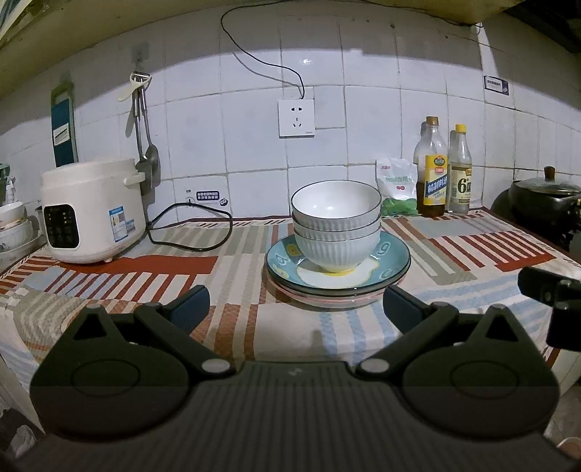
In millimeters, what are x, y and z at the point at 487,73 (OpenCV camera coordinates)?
(597, -458, 572)

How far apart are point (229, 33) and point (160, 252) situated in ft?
1.79

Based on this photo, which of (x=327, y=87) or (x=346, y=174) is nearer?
(x=327, y=87)

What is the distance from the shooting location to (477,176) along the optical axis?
675 millimetres

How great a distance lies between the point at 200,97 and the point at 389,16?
1.781ft

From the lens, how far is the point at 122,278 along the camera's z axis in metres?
0.41

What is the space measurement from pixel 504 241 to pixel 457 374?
0.59 m

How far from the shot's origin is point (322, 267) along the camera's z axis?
14.03 inches

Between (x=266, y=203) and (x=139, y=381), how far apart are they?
0.64 m

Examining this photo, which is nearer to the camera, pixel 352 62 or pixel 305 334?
pixel 305 334

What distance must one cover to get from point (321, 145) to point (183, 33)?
1.562 feet

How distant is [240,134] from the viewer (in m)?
0.63

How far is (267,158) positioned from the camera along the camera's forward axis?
64.9cm

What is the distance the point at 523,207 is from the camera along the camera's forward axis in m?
0.53

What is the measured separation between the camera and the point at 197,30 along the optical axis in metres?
0.53

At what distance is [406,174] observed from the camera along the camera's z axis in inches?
25.41

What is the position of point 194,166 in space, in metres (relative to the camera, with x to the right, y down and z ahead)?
(-0.248, -0.144, 0.647)

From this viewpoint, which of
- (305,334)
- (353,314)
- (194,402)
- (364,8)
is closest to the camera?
(194,402)

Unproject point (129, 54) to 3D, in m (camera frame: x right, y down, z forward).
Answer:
(-0.447, -0.461, 0.533)

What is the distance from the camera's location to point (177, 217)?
68.4 centimetres

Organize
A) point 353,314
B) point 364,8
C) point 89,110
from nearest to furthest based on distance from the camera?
point 353,314
point 364,8
point 89,110

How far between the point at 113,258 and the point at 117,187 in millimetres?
152

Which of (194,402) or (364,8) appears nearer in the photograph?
(194,402)
